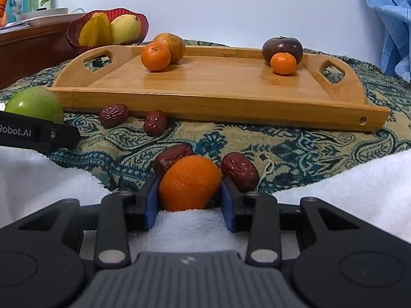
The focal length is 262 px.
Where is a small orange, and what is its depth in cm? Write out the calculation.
Pixel: (190, 183)
Edge pixels: (168, 170), (209, 200)
Span in the image = √((209 − 168)² + (200 − 170)²) = 51 px
Actual span ≈ 2.5 cm
Distance from the camera = focal length × actual span ÷ span in the image = 262 × 2.5 ÷ 51 = 12.8 cm
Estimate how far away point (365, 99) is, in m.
0.22
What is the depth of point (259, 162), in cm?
19.3
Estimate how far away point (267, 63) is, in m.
0.40
